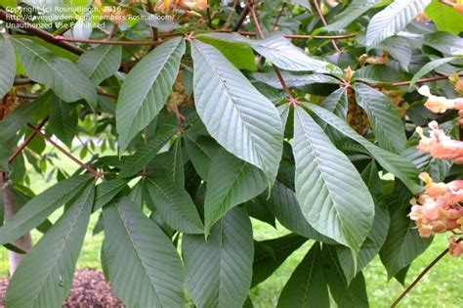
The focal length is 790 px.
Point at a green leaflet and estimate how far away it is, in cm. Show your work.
Pixel: (329, 186)
Edge pixels: (294, 110), (358, 248)
Apparent size = √((358 − 294)² + (248 − 110)²) = 152 px
Physical size ≈ 13.0 cm
Depth = focal length × physical size ÷ apparent size = 790 × 13.0 ÷ 152 = 67.6 cm
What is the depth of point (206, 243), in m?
0.777
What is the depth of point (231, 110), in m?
0.698
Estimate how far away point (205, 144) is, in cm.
84.2
